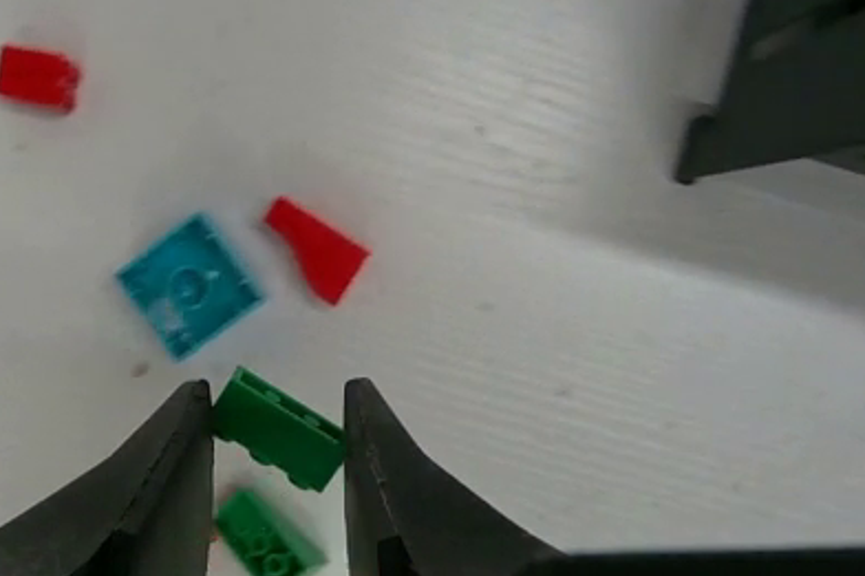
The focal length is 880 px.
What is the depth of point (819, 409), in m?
0.258
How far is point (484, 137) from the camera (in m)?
0.261
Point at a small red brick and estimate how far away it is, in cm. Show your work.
Position in the image: (36, 80)
Opposite edges: (31, 106), (42, 50)
Size in pixels = √((42 − 31)² + (106 − 50)²) = 57 px
Actual size ≈ 1.7 cm
Depth = focal length × actual size ÷ size in pixels = 880 × 1.7 ÷ 57 = 26.2 cm
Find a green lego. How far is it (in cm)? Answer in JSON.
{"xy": [281, 429], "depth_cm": 15.2}
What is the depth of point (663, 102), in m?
0.257
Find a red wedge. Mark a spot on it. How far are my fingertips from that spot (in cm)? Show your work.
Where the fingertips would meet: at (280, 399), depth ≈ 14.9 cm
Red wedge: at (318, 250), depth ≈ 25.2 cm
Forward = object depth − fingertip depth = 25.2 − 14.9 = 10.3 cm
Right of the fingertips ≈ 0.7 cm
Down from the fingertips ≈ -3.0 cm
Distance = √(forward² + right² + down²) = √(10.3² + 0.7² + (-3.0)²) = 10.8 cm
